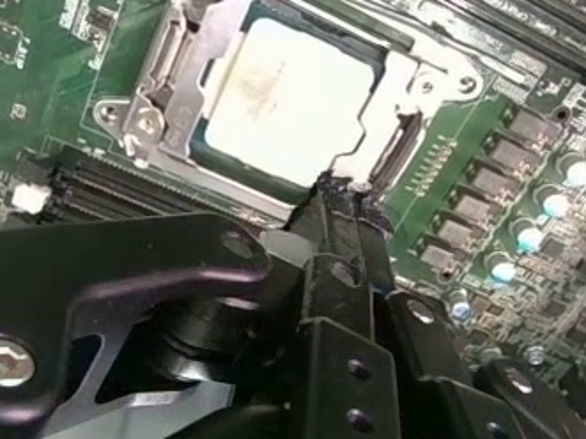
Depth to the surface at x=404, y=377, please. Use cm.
10.6
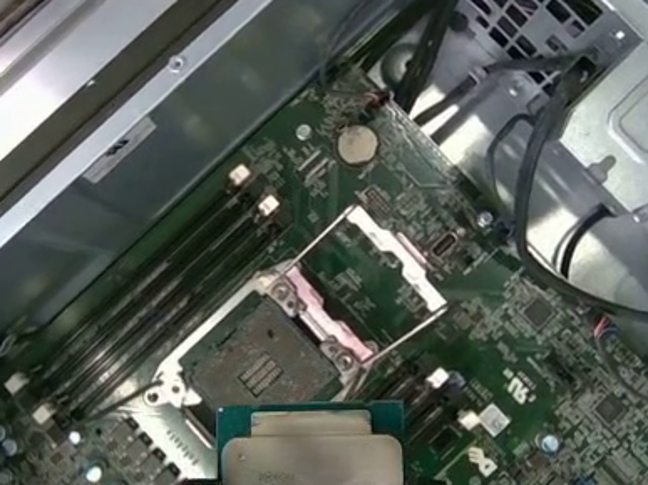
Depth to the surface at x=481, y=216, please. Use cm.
34.0
